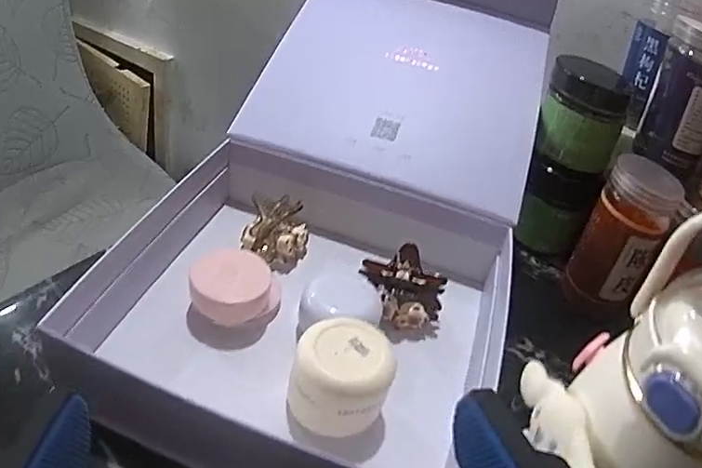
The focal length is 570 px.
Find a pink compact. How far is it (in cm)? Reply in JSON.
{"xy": [231, 287], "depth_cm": 33.7}
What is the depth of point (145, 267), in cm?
36.2
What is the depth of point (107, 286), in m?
0.32
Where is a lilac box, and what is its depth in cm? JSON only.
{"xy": [391, 111], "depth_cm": 42.4}
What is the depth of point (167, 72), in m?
0.95
